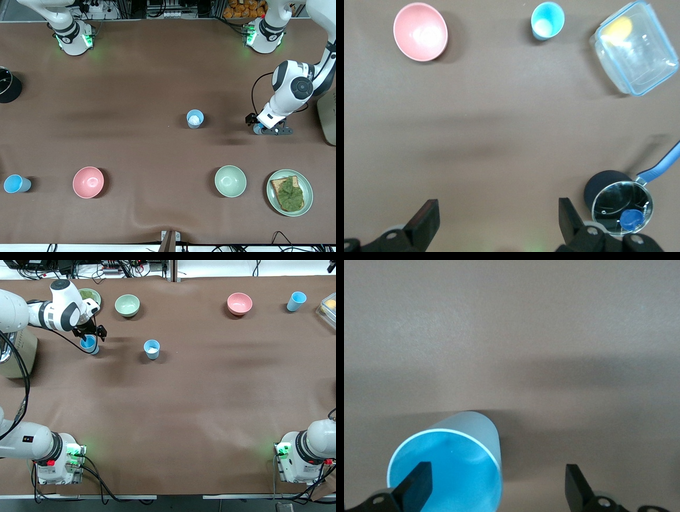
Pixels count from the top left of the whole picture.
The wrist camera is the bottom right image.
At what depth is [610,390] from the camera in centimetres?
22.2

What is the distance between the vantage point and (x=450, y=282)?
0.21 m

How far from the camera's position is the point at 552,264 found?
0.671ft

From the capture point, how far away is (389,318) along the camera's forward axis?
0.692 ft

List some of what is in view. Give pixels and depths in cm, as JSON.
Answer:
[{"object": "cup", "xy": [450, 476], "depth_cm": 20.3}]

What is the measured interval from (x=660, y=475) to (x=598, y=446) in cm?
7.6

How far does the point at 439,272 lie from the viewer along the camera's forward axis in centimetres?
20.5

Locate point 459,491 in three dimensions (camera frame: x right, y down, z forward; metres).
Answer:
(-0.045, 0.089, 0.190)

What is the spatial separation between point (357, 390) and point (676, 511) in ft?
1.17

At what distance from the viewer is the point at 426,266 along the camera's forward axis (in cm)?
20.4

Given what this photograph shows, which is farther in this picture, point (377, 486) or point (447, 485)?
point (377, 486)

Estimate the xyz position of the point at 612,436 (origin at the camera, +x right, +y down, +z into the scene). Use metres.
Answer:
(0.103, 0.051, 0.229)

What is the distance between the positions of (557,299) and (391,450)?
0.729 feet

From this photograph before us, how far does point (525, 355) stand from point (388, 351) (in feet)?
0.43

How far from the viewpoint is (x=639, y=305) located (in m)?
0.21

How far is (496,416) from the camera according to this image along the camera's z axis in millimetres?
225

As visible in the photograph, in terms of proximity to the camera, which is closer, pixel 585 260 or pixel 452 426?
pixel 452 426

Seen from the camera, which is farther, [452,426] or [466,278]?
[466,278]
